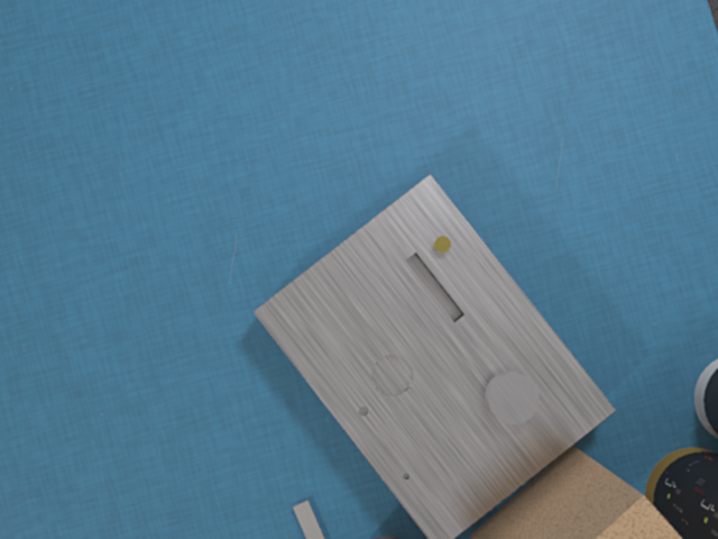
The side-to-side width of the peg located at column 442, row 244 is 11mm.
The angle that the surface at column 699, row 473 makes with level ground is 90 degrees.
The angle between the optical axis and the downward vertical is 2 degrees.
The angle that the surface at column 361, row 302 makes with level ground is 0 degrees.
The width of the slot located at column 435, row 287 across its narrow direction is 9mm.
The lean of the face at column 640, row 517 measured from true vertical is 90 degrees.
